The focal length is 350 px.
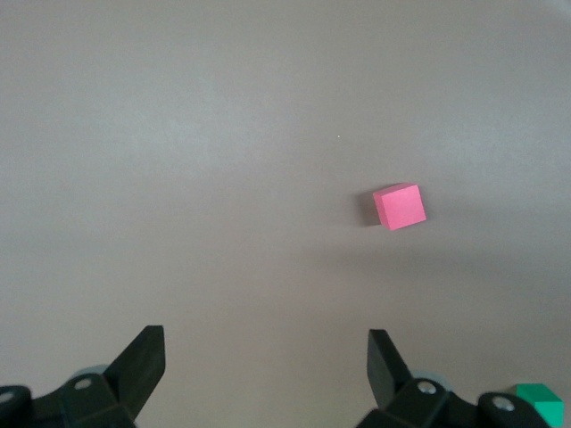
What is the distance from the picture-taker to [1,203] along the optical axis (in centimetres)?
62.6

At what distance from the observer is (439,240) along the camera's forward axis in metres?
0.613

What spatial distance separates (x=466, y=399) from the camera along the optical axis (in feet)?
2.166

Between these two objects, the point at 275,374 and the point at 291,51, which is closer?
the point at 291,51

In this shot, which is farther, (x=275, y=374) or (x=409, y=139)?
(x=275, y=374)

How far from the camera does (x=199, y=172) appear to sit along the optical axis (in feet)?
1.989

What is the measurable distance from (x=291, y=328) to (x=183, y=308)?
0.206 meters

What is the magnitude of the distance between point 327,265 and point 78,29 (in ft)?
1.917

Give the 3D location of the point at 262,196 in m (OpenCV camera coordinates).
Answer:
(-0.045, -0.037, 0.609)

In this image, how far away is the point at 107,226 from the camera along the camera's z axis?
62.7 centimetres

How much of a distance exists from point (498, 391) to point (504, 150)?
456 mm

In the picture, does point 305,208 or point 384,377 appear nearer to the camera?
point 384,377

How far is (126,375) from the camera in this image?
118 millimetres

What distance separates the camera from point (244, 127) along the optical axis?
0.592m

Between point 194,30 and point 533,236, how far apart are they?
68.2 cm

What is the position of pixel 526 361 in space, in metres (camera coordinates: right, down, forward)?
(0.448, 0.270, 0.644)

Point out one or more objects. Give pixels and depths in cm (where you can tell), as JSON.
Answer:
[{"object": "green cube", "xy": [540, 401]}, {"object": "red cube", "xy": [400, 205], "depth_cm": 54.7}]

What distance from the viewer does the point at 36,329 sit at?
664mm
